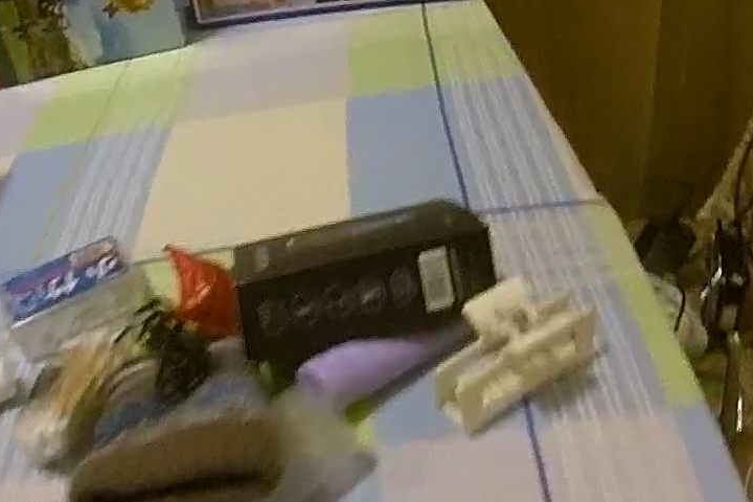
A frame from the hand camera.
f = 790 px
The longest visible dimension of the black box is 125 millimetres.
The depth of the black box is 374 millimetres.
